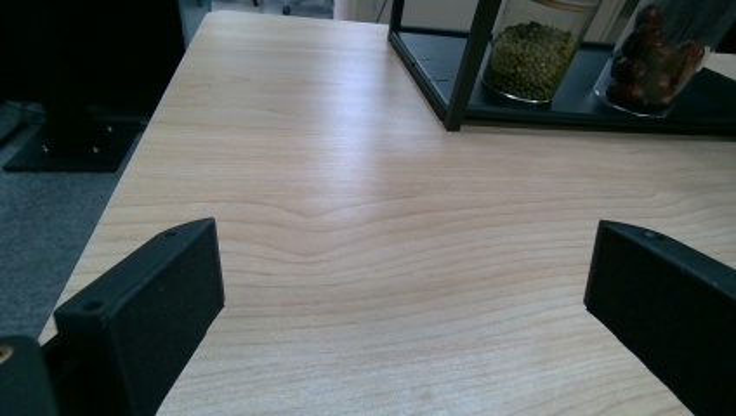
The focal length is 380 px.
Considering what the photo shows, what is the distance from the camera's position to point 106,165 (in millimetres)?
1164

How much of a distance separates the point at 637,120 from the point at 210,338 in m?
0.34

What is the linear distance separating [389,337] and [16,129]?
5.466ft

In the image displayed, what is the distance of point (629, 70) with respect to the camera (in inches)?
12.04

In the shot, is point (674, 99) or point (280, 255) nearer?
point (280, 255)

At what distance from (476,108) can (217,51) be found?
227 millimetres

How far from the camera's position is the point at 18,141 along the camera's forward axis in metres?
1.22

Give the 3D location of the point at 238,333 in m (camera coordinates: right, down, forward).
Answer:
(-0.046, 0.045, 0.133)

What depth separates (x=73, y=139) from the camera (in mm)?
1189

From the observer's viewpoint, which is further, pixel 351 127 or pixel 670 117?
pixel 670 117

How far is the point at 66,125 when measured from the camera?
1.16 meters

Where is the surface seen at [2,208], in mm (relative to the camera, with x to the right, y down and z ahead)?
(-976, 2, 1000)

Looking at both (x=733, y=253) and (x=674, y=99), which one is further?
(x=674, y=99)

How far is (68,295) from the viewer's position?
0.416 feet

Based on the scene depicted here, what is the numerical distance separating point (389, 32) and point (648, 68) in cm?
24.2

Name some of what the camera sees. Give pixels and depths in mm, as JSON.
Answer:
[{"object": "rack post", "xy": [469, 65], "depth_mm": 237}, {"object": "green-bean jar", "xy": [532, 52], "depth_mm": 284}]

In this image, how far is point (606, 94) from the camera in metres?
0.32

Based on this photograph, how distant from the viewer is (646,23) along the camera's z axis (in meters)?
0.29
